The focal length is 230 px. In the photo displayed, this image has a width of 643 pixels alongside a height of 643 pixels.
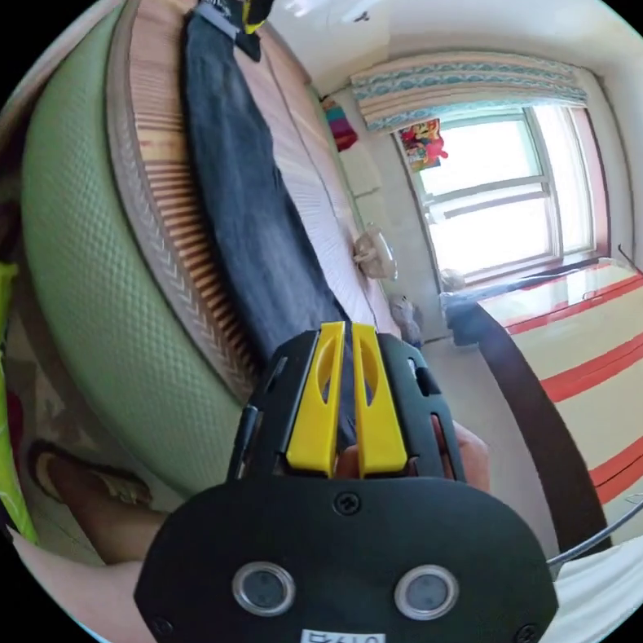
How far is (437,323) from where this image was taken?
8.826ft

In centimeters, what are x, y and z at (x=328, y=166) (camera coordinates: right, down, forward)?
(2.3, -101.7, 131.1)

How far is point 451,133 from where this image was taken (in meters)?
1.829

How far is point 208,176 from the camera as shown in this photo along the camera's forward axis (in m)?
0.289

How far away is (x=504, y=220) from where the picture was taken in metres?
2.170

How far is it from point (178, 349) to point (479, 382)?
2.502 m

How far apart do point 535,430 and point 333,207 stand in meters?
1.914

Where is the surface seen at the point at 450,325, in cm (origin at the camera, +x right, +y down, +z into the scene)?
(147.1, 4.3, 234.7)

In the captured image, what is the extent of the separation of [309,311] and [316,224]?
0.386 m

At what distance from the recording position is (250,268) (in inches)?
13.82

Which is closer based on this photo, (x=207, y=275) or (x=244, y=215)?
(x=207, y=275)

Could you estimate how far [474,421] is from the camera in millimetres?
1622

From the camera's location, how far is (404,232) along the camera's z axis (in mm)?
2290

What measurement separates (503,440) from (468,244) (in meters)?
2.305

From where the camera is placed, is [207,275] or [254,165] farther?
[254,165]

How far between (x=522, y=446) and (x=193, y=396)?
2133 mm

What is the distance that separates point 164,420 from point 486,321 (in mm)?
2289

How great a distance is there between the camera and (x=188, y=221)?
10.62 inches

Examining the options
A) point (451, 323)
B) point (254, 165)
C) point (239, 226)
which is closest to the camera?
point (239, 226)

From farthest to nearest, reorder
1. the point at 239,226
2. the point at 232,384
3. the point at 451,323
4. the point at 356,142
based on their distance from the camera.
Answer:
the point at 451,323, the point at 356,142, the point at 239,226, the point at 232,384

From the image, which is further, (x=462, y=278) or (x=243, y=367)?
(x=462, y=278)

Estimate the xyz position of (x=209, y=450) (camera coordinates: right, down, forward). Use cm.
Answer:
(-15.1, 16.6, 25.6)

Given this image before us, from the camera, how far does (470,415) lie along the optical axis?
169.7 centimetres
